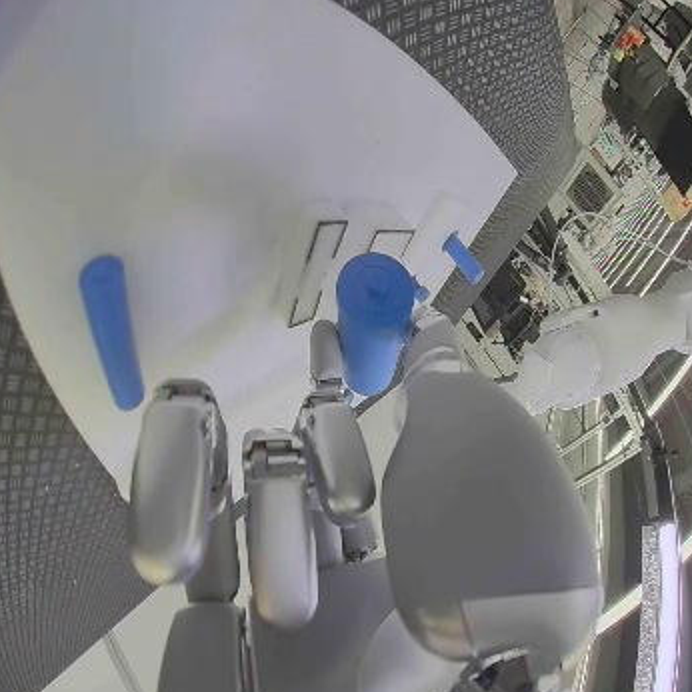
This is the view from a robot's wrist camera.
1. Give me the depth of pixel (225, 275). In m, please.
Approximately 0.112 m.
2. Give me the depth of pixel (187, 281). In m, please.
Approximately 0.099 m.
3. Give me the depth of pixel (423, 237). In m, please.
Approximately 0.218 m.
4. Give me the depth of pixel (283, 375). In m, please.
Approximately 0.209 m.
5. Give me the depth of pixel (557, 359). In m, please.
Approximately 0.279 m.
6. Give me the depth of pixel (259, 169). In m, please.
Approximately 0.092 m.
